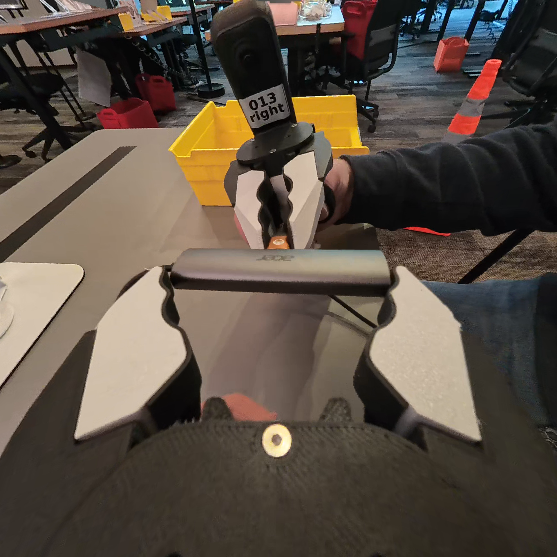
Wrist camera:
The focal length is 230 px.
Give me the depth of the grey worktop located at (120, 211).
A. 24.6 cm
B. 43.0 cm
B
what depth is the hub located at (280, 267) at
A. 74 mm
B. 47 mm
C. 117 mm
C
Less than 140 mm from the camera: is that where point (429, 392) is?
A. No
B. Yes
B
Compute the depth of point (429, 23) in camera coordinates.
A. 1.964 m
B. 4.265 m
B
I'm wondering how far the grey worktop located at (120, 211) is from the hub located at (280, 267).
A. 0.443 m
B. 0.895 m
A
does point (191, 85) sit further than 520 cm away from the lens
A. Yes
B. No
B
